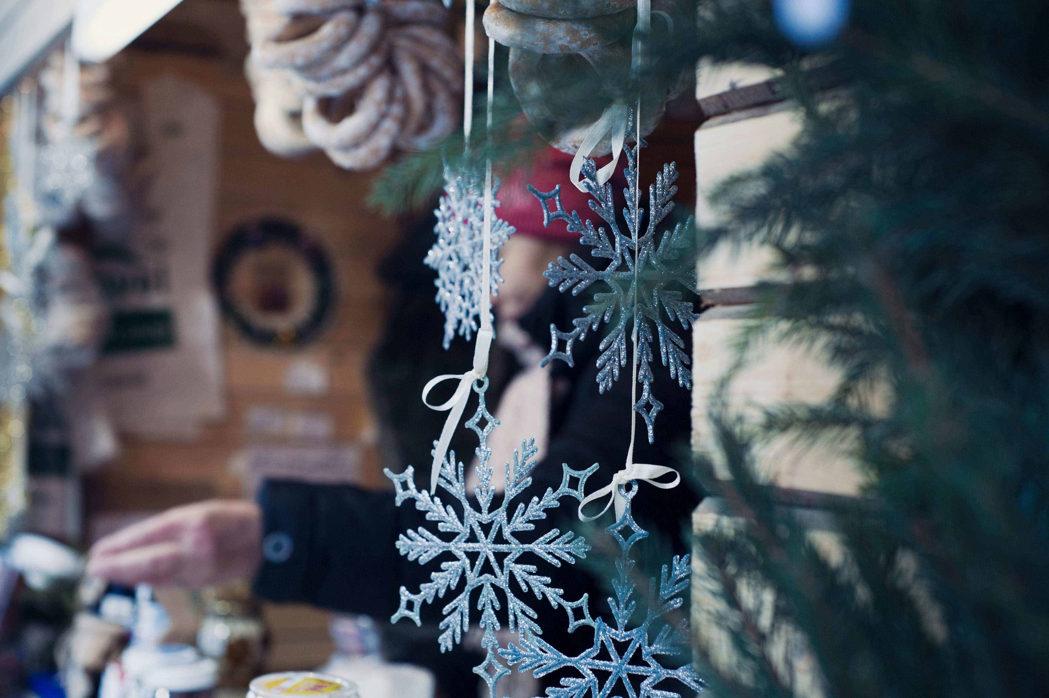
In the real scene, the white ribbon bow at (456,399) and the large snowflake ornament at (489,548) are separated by 6.2 cm, point to point.
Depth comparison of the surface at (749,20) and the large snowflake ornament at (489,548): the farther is the large snowflake ornament at (489,548).
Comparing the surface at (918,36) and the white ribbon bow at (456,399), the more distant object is the white ribbon bow at (456,399).
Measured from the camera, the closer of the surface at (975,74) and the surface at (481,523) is the surface at (975,74).
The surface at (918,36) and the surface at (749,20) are 4.6 cm apart.
